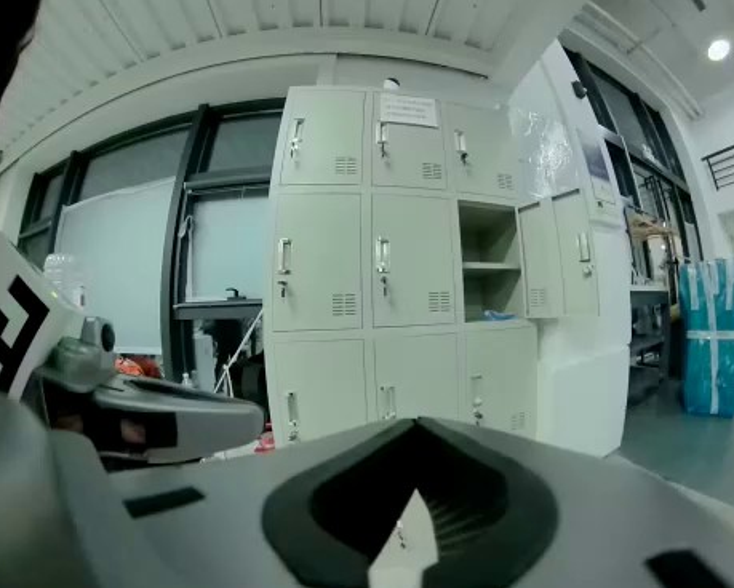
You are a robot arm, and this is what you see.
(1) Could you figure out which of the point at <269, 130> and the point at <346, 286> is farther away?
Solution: Looks like the point at <269, 130>.
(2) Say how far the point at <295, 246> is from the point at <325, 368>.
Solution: Approximately 365 mm.
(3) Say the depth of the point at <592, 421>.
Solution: 630 mm from the camera.
